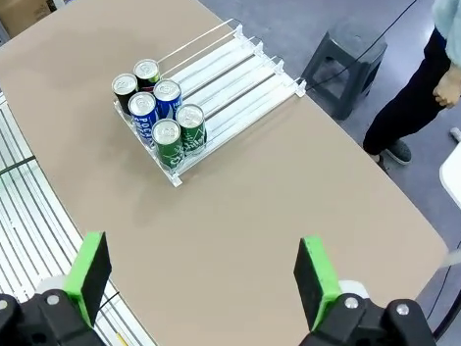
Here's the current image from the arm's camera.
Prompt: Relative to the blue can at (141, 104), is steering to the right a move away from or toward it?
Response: Away from

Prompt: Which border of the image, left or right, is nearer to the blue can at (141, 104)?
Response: Left

